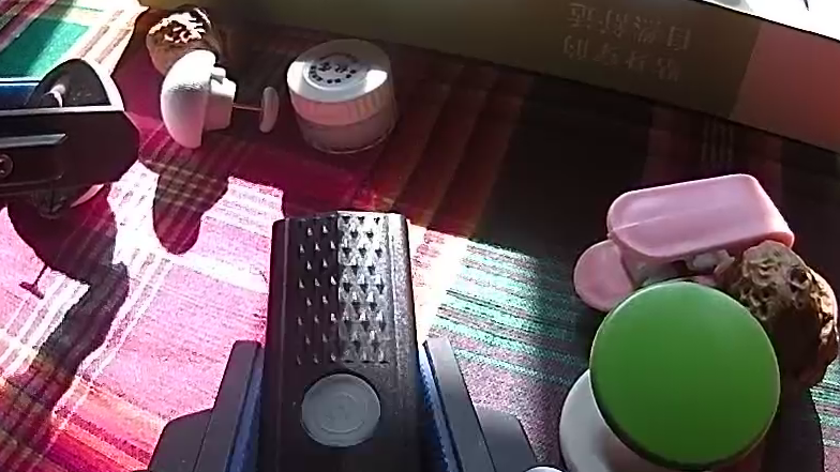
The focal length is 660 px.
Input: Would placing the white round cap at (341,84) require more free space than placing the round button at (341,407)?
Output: yes
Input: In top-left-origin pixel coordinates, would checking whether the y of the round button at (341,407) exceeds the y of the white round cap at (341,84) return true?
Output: yes
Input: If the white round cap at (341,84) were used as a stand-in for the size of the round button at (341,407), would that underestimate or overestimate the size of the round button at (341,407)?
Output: overestimate
